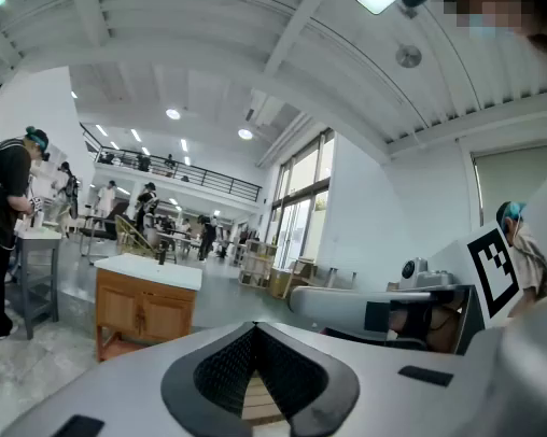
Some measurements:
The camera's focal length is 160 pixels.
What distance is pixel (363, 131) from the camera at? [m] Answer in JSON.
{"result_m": 1.872}
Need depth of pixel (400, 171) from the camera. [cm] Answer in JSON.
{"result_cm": 196.8}
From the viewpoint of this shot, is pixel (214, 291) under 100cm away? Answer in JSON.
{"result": false}
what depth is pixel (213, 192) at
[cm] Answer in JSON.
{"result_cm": 628.6}
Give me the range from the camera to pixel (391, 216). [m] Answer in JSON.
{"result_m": 1.946}
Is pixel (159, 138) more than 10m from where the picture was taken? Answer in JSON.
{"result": false}
